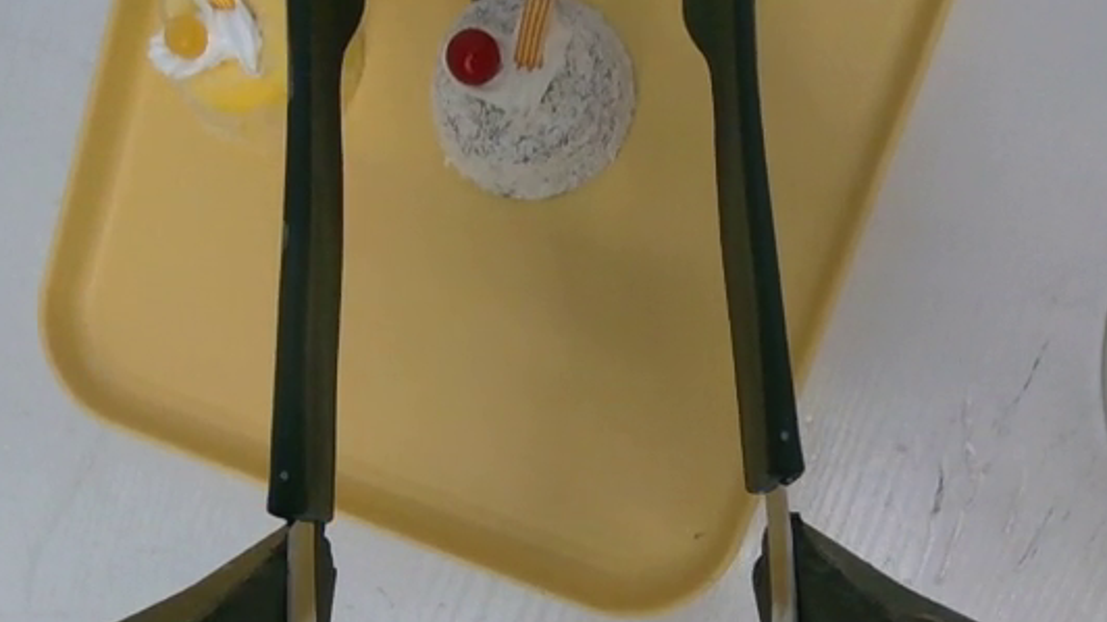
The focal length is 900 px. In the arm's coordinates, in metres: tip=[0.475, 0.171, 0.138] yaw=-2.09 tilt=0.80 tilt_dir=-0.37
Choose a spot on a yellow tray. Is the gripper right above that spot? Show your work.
Yellow tray: at (537, 415)
Spot straight below the gripper: (608, 453)
Offset right in the picture ~ -0.020 m
Offset up in the picture ~ 0.011 m
Picture right, in the arm's axes = (cos(yaw), sin(yaw)) = (cos(-2.09), sin(-2.09)) = (-0.496, -0.868)
Picture up, in the arm's axes = (-sin(yaw), cos(yaw)) = (0.868, -0.496)
Move = offset right * picture right + offset up * picture up = -0.020 * (-0.496, -0.868) + 0.011 * (0.868, -0.496) = (0.019, 0.012) m
New position = tip + move = (0.475, 0.171) + (0.019, 0.012) = (0.494, 0.183) m
Distance to move = sqrt(0.019**2 + 0.012**2) = 0.022 m
Lined up (within 0.02 m)? 0.022 >= 0.02, so no
